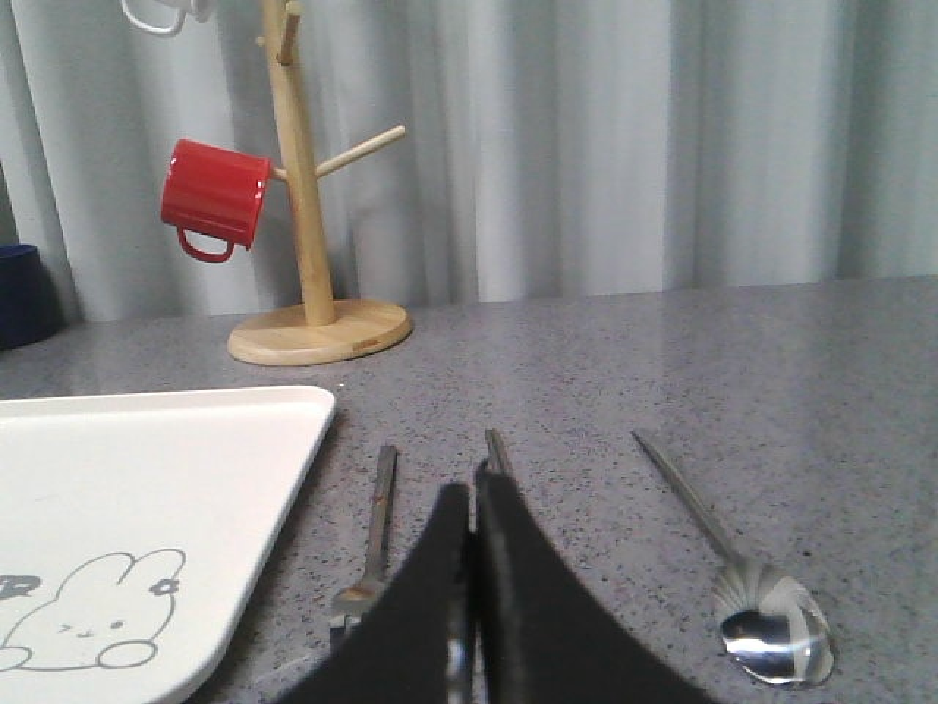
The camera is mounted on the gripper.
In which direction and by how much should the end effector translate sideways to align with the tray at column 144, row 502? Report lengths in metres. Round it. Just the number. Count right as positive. -0.16
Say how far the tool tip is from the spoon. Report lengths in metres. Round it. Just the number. 0.17
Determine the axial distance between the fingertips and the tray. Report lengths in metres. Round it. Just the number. 0.21
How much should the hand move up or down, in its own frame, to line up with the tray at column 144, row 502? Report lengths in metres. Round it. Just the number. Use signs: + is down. 0.13
